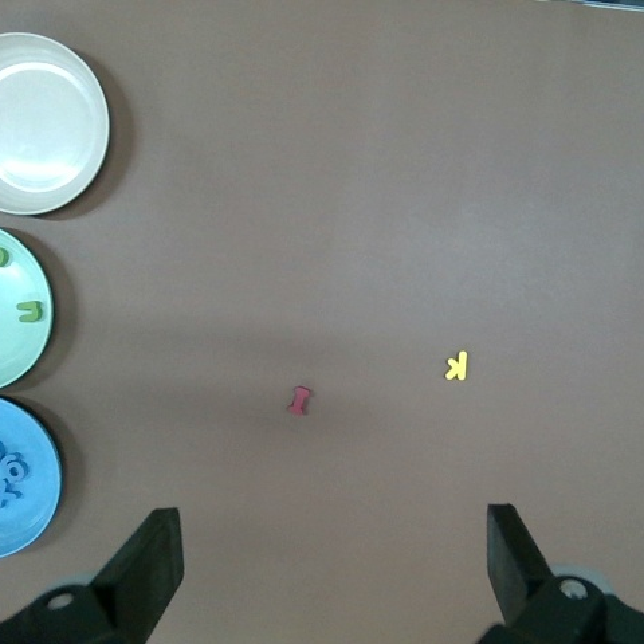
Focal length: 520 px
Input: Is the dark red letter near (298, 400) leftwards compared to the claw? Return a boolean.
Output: true
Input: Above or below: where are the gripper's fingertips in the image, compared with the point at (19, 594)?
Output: above
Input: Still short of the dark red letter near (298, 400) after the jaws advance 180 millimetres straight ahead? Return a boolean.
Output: true
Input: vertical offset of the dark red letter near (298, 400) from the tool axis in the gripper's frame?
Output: 80 millimetres down
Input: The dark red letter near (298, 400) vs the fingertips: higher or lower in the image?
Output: higher
